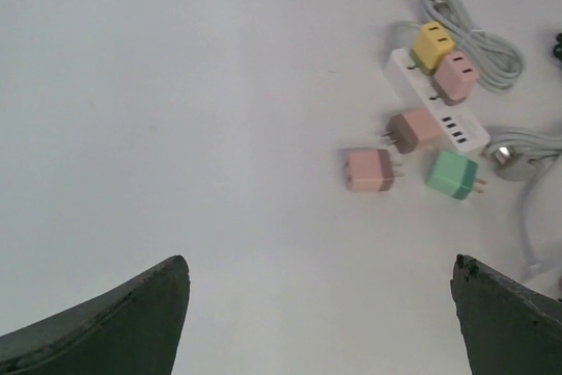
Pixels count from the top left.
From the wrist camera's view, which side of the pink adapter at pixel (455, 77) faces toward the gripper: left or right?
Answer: left
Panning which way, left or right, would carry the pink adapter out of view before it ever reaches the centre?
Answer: left
